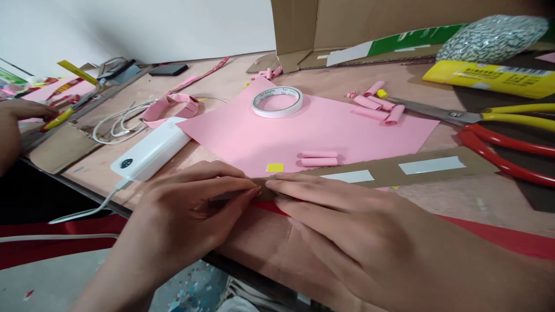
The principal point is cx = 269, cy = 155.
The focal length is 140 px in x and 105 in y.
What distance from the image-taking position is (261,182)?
0.552 ft

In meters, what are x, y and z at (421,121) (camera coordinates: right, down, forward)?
(0.191, -0.057, 0.172)

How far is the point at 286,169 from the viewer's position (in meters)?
0.174

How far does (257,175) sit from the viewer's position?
17.6 cm

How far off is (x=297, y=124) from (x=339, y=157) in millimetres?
91

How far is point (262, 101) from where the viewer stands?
26.4 cm

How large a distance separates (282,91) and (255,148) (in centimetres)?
16.2

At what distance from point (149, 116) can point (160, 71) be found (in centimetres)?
31.3

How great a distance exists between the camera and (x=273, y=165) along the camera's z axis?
7.08 inches

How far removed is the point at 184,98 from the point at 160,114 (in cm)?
7.9

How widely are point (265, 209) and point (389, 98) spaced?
26.6 cm

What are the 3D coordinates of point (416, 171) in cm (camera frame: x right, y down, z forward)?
(14.9, 2.1, 13.7)

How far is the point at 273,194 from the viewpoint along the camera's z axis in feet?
0.520

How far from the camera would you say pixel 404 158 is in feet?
0.485

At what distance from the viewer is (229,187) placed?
12.4 cm

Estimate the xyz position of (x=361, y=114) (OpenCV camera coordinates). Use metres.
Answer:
(0.133, -0.078, 0.197)

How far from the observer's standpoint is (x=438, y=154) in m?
0.142

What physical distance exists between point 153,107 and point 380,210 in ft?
1.450
